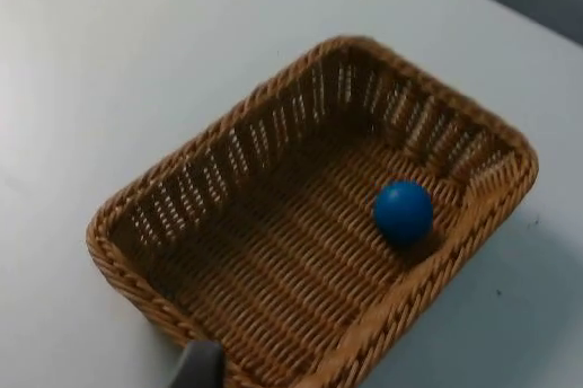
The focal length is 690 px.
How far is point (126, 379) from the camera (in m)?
0.45
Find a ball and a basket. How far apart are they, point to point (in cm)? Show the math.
Ball: pixel (402, 211), depth ≈ 48.8 cm
Basket: pixel (211, 137), depth ≈ 49.7 cm
Gap in the image plane ≈ 14.6 cm
Depth gap = 49.7 - 48.8 = 0.9 cm
Distance = √(gap in the image plane² + depth gap²) = √(14.6² + 0.9²) = 14.6 cm
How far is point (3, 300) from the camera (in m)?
0.48
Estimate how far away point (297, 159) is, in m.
0.56
